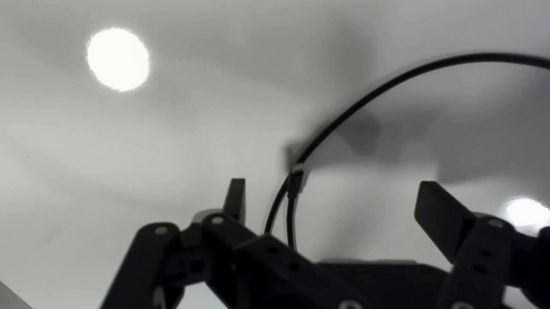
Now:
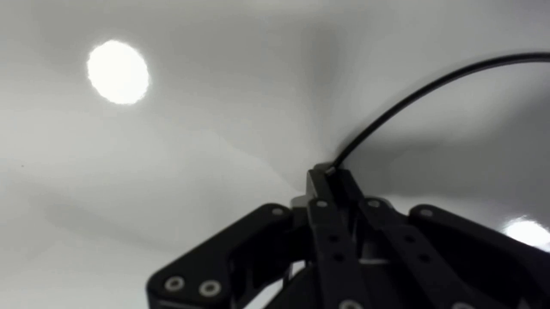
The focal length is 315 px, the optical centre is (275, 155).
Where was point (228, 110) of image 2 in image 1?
[224, 91]
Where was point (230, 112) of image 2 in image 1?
[225, 93]
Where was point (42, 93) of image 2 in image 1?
[51, 80]
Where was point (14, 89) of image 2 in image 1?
[25, 77]
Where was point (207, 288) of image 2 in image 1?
on the gripper
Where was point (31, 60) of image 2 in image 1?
[38, 48]
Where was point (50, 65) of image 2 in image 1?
[57, 53]
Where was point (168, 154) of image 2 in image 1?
[170, 134]
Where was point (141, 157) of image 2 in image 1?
[145, 137]
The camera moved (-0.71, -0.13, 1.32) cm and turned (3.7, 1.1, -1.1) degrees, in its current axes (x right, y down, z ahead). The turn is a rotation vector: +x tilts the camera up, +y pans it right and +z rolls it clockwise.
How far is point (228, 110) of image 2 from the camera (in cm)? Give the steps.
Same point in image 1: (224, 91)
Lens distortion: small
Corrected for the turn = (224, 91) rotated by (-3.7, -1.1, 1.1) degrees = (219, 111)
Disparity in x = 219 - 228 = -9 px, too small to triangulate
Estimated depth ~ 16.8 cm
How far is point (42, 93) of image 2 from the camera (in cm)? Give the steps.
Same point in image 1: (51, 80)
Lens distortion: small
Corrected for the turn = (51, 80) rotated by (-3.7, -1.1, 1.1) degrees = (46, 96)
Disparity in x = 46 - 42 = 4 px, too small to triangulate
Estimated depth ~ 17.5 cm
